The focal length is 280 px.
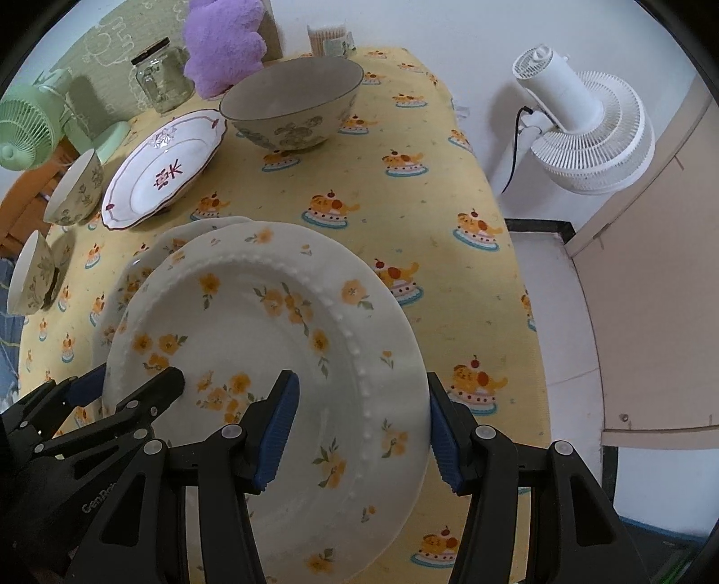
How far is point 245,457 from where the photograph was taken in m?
0.067

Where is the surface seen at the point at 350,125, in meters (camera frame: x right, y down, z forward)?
(-0.007, -0.187, 0.240)

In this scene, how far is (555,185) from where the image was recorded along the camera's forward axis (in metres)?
0.705

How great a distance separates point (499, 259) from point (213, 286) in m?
0.197

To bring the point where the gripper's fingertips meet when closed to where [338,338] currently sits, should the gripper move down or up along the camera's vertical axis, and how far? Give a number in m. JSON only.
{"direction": "up", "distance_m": 0.023}

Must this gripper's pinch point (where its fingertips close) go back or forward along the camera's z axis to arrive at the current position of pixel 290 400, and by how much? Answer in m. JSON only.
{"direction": "back", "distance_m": 0.026}

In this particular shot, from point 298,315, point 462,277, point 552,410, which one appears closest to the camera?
point 298,315

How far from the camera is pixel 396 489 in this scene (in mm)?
87

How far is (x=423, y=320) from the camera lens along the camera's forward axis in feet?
0.577

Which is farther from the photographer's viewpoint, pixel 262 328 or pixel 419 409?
pixel 262 328

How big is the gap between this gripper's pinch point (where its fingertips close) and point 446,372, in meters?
0.066

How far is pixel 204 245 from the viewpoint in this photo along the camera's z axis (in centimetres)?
14.6

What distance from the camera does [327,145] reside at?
231mm

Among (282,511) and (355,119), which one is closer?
(282,511)

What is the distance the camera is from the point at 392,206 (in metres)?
0.204

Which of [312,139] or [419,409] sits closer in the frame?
[419,409]

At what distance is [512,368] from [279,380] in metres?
0.147

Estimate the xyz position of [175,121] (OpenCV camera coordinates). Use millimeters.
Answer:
(-231, -236, 234)

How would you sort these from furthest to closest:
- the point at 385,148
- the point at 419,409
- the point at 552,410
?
the point at 552,410
the point at 385,148
the point at 419,409

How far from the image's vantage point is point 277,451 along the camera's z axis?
0.258 feet

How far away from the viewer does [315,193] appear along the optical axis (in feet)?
0.695

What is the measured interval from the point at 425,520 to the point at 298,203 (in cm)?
25.0

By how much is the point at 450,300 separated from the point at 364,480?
12.7cm

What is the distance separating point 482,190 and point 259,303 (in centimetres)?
20.1

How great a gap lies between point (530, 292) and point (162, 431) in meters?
1.125

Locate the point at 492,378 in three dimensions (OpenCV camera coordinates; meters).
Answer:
(0.088, 0.046, 0.161)

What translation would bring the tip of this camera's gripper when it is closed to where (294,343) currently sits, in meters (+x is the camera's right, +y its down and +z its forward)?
(-0.034, -0.018, 0.013)
